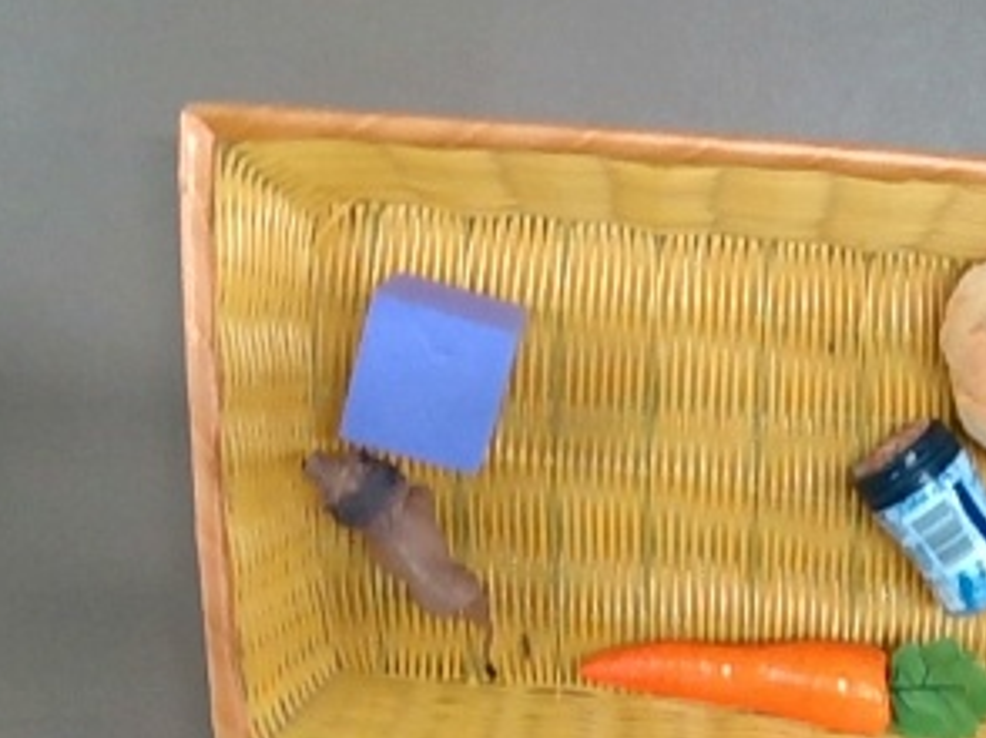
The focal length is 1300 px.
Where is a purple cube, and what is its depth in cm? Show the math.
Position in the image: (434, 353)
Endpoints: (360, 353), (505, 393)
Size in the image = √((505 − 360)² + (393 − 353)²) = 150 px
Physical size ≈ 6.0 cm
Distance = focal length × physical size ÷ size in the image = 1300 × 6.0 ÷ 150 = 52.0 cm
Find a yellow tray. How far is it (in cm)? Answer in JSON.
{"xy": [732, 303], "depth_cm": 57.3}
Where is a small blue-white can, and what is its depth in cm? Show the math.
Position in the image: (920, 481)
Endpoints: (905, 549), (983, 491)
Size in the image = √((983 − 905)² + (549 − 491)²) = 97 px
Physical size ≈ 4.1 cm
Distance = focal length × physical size ÷ size in the image = 1300 × 4.1 ÷ 97 = 54.9 cm
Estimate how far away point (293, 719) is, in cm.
58.2
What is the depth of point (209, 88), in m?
0.56
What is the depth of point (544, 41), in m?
0.55
